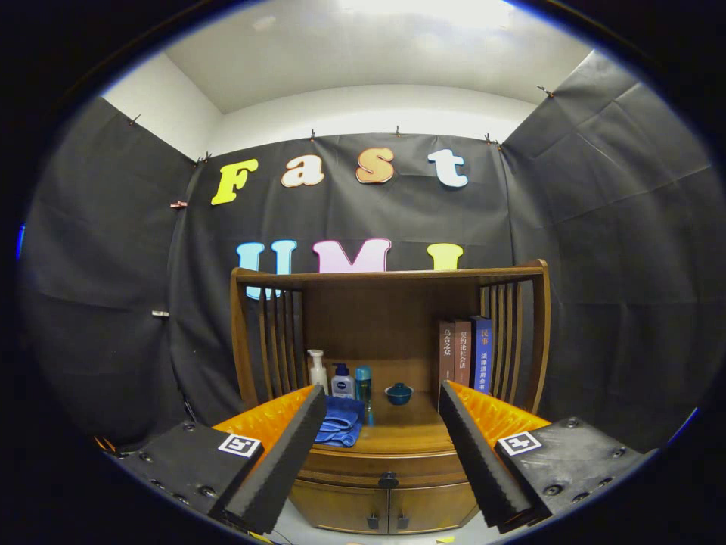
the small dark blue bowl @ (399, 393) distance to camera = 0.554 meters
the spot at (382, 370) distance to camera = 0.681 meters
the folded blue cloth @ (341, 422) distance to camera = 0.398 meters
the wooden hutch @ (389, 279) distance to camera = 0.408 meters
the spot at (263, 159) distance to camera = 1.327 meters
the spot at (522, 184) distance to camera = 1.148 meters
